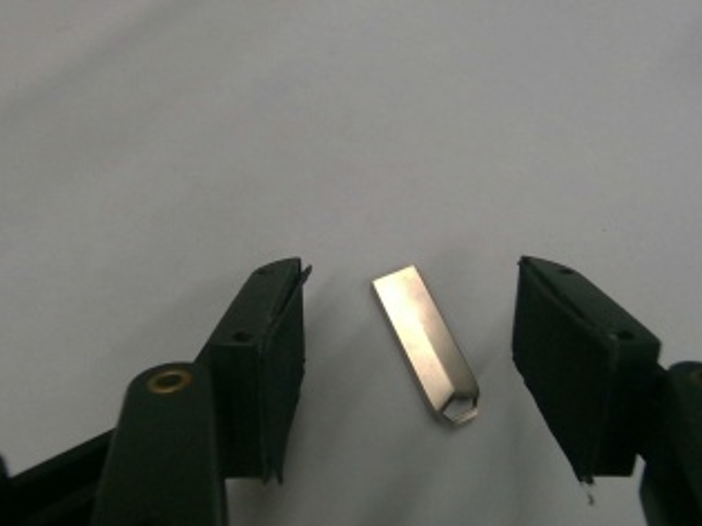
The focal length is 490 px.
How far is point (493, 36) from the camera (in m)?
0.160
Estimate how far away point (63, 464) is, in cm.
6.0
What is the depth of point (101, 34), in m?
0.145
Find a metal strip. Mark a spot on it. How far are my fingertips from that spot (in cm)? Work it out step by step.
Where the fingertips would meet: at (402, 299), depth ≈ 11.4 cm
Metal strip: at (437, 362), depth ≈ 11.4 cm
Forward = object depth - fingertip depth = 11.4 - 11.4 = 0.0 cm
Right of the fingertips ≈ 0.8 cm
Down from the fingertips ≈ 1.5 cm
Straight-line distance = sqrt(forward^2 + right^2 + down^2) = sqrt(0.0^2 + 0.8^2 + 1.5^2) = 1.7 cm
